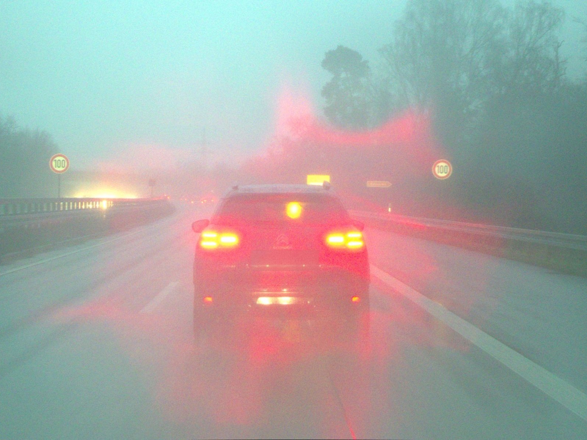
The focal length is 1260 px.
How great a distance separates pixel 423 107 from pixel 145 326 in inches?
1467

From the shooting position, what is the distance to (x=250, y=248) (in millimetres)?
11513

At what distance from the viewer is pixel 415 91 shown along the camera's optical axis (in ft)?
157

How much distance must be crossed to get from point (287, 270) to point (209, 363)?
3.66 ft

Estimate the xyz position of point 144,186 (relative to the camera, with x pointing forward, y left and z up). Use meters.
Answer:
(47.88, 5.67, 1.29)

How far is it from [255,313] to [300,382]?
0.75m

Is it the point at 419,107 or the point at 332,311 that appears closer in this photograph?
the point at 332,311

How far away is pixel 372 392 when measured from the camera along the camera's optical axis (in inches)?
450

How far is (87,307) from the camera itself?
157 ft

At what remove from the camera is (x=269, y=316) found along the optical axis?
11421mm

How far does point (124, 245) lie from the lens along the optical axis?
157 ft

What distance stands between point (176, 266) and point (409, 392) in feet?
7.93

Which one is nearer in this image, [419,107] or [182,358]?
[182,358]

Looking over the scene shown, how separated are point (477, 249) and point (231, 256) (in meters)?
36.9

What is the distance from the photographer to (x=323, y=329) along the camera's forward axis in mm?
11471

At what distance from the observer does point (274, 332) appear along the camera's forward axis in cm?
1146

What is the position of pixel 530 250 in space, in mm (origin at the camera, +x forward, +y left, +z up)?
(47514, -8954, -1150)

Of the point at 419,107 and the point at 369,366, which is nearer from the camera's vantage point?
the point at 369,366

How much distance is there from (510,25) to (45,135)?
17.9m

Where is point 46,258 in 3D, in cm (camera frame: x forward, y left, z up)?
(4740, 933, -145)

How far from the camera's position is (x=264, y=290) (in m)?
11.5
